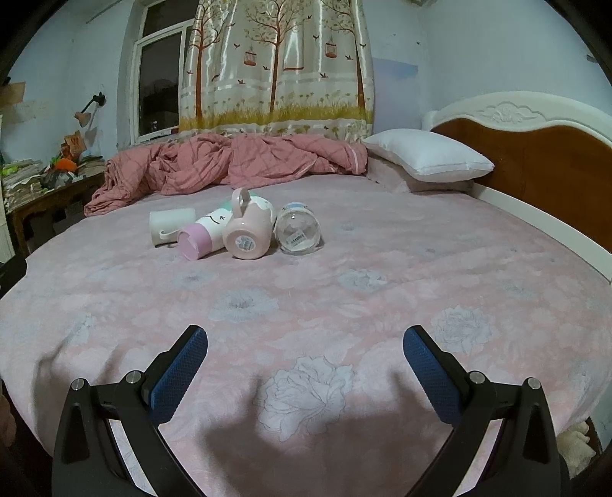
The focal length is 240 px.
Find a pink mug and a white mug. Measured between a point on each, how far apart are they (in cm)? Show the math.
Pink mug: pixel (247, 233), depth ≈ 37.4 cm
White mug: pixel (164, 223), depth ≈ 45.0 cm
Gap in the image plane ≈ 22.0 cm
Depth gap = 45.0 - 37.4 = 7.6 cm
Distance = √(gap in the image plane² + depth gap²) = √(22.0² + 7.6²) = 23.3 cm
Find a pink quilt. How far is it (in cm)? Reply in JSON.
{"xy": [305, 399], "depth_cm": 16.0}
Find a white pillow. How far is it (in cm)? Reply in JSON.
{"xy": [432, 158], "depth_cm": 73.1}
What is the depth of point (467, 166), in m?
0.739
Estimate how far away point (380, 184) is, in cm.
103.2
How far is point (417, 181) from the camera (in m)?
0.856
